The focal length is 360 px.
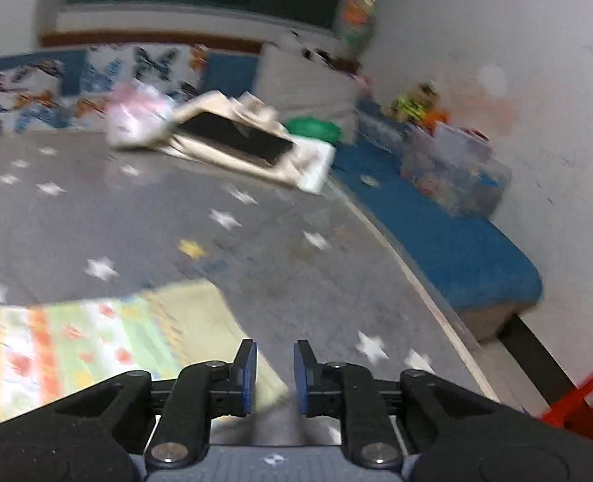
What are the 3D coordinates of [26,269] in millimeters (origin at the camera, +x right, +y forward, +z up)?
(-198, 207, -18)

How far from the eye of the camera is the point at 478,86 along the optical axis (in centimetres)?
137.3

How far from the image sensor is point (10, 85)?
46.27 inches

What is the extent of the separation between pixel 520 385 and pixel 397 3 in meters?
2.146

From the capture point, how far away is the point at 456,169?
1.271m

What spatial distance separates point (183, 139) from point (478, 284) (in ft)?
2.922

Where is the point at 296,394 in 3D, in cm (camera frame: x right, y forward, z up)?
(0.1, 18.6, -8.5)

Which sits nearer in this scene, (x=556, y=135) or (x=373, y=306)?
(x=373, y=306)

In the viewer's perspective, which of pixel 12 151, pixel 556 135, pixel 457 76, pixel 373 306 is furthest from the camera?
pixel 457 76

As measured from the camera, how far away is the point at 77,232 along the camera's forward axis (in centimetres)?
25.9

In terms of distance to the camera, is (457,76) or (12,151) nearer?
(12,151)

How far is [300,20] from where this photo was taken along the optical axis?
2391 millimetres

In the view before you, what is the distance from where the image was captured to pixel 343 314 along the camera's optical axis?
0.830 ft

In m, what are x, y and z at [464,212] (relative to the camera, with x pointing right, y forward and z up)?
(0.672, 1.316, 0.118)

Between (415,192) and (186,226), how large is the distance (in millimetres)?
1256

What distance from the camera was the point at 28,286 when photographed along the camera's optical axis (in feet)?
0.641

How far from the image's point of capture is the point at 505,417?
0.193ft

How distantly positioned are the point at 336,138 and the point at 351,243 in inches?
54.20

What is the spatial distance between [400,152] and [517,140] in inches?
22.08

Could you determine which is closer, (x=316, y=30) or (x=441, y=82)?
(x=441, y=82)

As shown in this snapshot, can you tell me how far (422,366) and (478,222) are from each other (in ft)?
4.238

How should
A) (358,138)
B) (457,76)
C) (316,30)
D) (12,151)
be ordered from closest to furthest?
(12,151) → (457,76) → (358,138) → (316,30)

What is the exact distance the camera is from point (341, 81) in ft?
6.116
